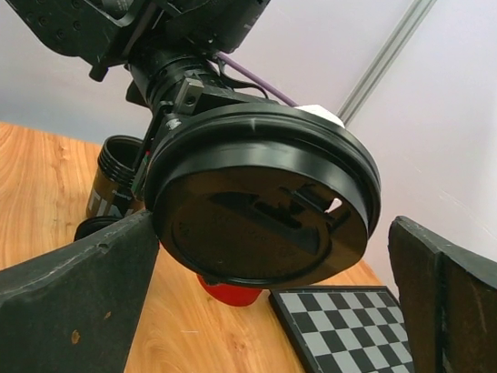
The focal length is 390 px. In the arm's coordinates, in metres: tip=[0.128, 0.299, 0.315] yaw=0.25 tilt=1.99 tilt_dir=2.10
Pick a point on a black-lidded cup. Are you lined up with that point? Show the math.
Black-lidded cup: pixel (114, 201)
Spot straight below the gripper: below the image
Error right in the image: about -0.115 m
Error up in the image: about 0.306 m
Image right, in the arm's axes = (cos(yaw), sin(yaw)) = (cos(0.25), sin(0.25)) = (0.969, 0.247)
Image up, in the arm's axes = (-sin(yaw), cos(yaw)) = (-0.247, 0.969)
Move = error right * image right + error up * image up = -0.115 * (0.969, 0.247) + 0.306 * (-0.247, 0.969) = (-0.187, 0.268) m
Goal = tip + move = (0.128, 0.299) + (-0.187, 0.268) = (-0.059, 0.567) m
Length of the move = sqrt((-0.187)^2 + 0.268^2) = 0.327 m
Lined up (within 0.02 m)? 0.327 >= 0.02, so no
